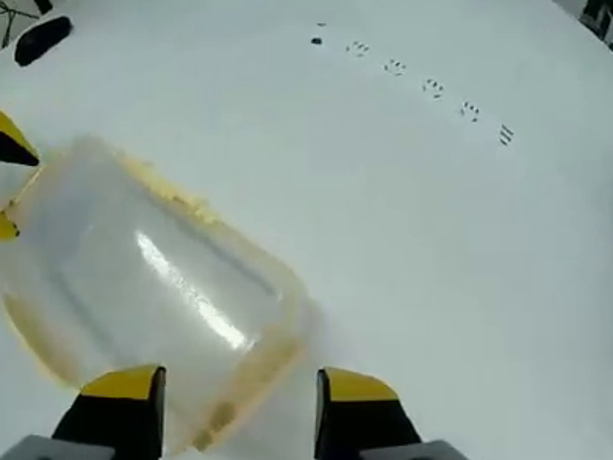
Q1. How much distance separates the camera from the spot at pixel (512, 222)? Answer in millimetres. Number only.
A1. 238

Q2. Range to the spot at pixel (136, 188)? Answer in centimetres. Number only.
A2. 23

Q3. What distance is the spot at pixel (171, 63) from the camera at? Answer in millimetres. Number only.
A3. 285

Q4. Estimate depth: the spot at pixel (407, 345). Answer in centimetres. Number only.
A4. 20

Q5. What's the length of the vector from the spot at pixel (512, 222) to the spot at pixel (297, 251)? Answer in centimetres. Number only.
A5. 18

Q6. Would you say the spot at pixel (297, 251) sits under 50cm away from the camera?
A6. Yes.

